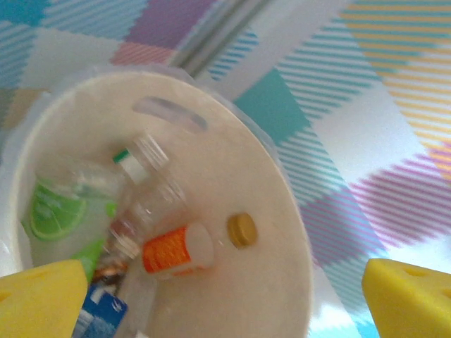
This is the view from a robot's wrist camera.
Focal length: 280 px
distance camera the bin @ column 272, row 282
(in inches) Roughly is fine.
Roughly 11 inches.
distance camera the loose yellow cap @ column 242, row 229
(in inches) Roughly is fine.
Roughly 12 inches.
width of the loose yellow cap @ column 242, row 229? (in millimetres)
Close to 34 millimetres.
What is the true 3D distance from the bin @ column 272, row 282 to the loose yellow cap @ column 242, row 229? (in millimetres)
They're about 62 millimetres apart.
